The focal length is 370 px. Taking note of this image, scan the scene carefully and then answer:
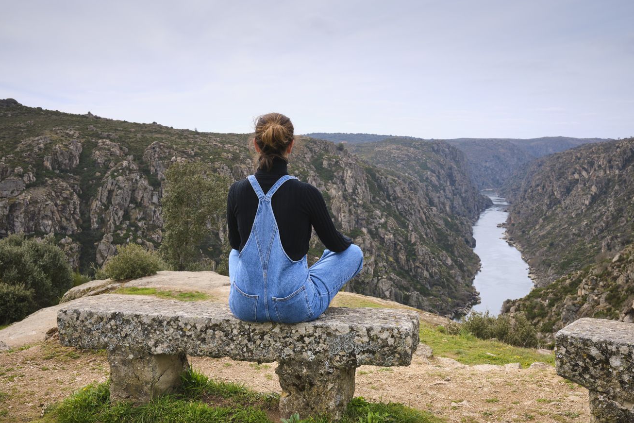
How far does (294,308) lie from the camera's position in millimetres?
3629

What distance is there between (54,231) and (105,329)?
217 feet

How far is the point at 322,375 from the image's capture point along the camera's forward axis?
3847 millimetres

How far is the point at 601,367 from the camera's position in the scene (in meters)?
3.50

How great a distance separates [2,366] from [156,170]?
7237 cm

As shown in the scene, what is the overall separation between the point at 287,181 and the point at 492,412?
13.0ft

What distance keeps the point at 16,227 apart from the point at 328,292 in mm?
69318

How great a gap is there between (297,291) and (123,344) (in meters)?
2.20

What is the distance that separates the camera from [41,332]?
12.2 metres

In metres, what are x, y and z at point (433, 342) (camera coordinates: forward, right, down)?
(12.66, 3.95, 4.43)

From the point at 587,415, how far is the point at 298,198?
4255mm

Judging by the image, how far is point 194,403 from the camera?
4288 mm

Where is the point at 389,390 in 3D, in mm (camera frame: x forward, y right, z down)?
(6271, 1209, 3003)

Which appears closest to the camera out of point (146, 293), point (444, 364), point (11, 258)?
point (444, 364)

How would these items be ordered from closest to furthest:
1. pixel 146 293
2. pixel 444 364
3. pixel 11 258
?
pixel 444 364 < pixel 146 293 < pixel 11 258

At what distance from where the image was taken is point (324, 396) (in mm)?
3885

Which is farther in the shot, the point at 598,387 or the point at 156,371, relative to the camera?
the point at 156,371

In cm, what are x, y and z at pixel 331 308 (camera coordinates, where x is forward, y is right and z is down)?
(453, 18, 117)

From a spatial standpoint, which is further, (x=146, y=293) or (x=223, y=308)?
(x=146, y=293)

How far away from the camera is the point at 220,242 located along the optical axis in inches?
2518

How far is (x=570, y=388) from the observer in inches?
233

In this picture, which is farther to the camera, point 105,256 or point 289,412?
point 105,256

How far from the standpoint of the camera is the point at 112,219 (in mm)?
63095
